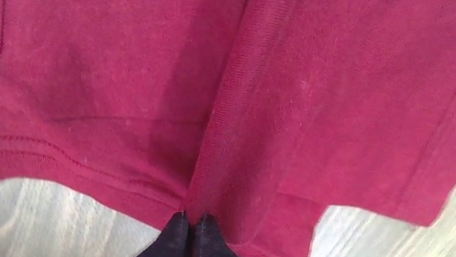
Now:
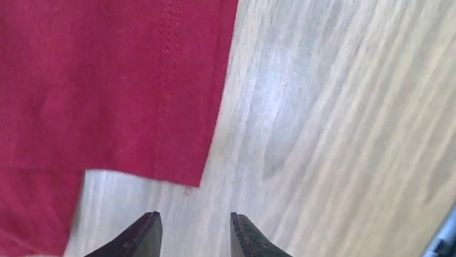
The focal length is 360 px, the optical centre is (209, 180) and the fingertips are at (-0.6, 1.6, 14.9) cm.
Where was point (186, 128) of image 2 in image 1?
[440, 180]
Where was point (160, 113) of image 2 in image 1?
[421, 166]
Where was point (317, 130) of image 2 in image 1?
out of view
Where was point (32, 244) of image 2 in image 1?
out of view
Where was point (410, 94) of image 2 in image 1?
out of view
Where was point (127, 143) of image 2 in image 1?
[378, 186]
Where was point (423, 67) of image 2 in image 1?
out of view
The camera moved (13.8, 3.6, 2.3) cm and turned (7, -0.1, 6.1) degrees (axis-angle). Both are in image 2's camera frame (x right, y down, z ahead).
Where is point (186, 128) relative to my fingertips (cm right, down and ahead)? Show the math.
Match in image 1: (440, 180)
Lens distortion: small
Without the rotation = (440, 180) rotated by (-7, 0.1, -6.1) degrees = (443, 199)
Disparity in x = 443 - 186 = 257 px
Pixels from centre = 443 - 209 = 234 px
Depth = (focal length × move right - pixels from centre × move ahead) / disparity = (360 × 13.8 - 234 × 2.3) / 257 = (4968 - 538.2) / 257 = 4429.8 / 257 = 17.2 cm
Right of the camera = (x - centre x) × depth / focal length = (186 - 209) × 17.2 / 360 = -1.1 cm
Down from the camera = (y - centre y) × depth / focal length = (128 - 180) × 17.2 / 360 = -2.5 cm
From the fingertips = (right, down, depth) - fingertips = (-1.1, -2.5, 17.2) - (-0.6, 1.6, 14.9) = (-0.5, -4.1, 2.3) cm
Between the fingers? no
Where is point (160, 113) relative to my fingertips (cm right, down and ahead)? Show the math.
Match in image 1: (421, 166)
Lens distortion: small
Without the rotation = (421, 166) rotated by (-7, 0.1, -6.1) degrees = (421, 187)
Disparity in x = 421 - 160 = 261 px
Pixels from centre = 421 - 209 = 212 px
Depth = (focal length × move right - pixels from centre × move ahead) / disparity = (360 × 13.8 - 212 × 2.3) / 261 = (4968 - 487.6) / 261 = 4480.4 / 261 = 17.2 cm
Right of the camera = (x - centre x) × depth / focal length = (160 - 209) × 17.2 / 360 = -2.3 cm
Down from the camera = (y - centre y) × depth / focal length = (113 - 180) × 17.2 / 360 = -3.2 cm
From the fingertips = (right, down, depth) - fingertips = (-2.3, -3.2, 17.2) - (-0.6, 1.6, 14.9) = (-1.7, -4.8, 2.3) cm
Between the fingers? no
